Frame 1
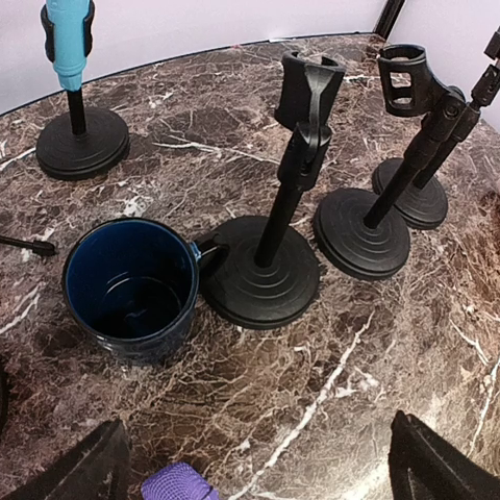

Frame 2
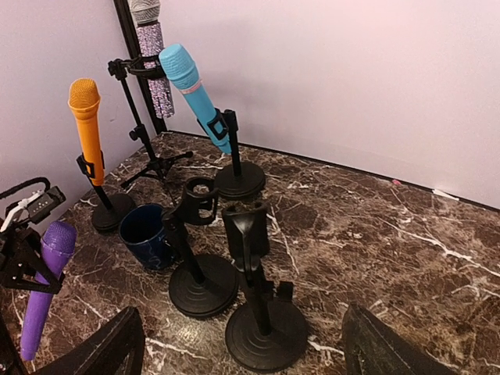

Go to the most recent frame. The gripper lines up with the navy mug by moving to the left.
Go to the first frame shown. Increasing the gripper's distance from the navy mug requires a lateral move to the right.
